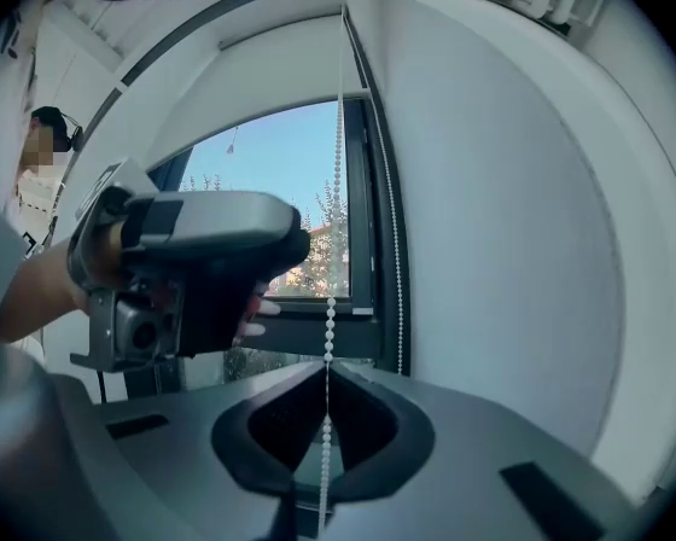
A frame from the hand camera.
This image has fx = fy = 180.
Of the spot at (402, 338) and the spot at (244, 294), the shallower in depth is the spot at (244, 294).
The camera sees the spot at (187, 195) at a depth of 0.066 m.
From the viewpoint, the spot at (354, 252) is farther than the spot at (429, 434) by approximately 0.255 m.
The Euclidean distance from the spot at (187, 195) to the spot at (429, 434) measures 0.132 m.
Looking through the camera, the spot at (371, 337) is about 0.284 m away.
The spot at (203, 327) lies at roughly 0.099 m from the camera.
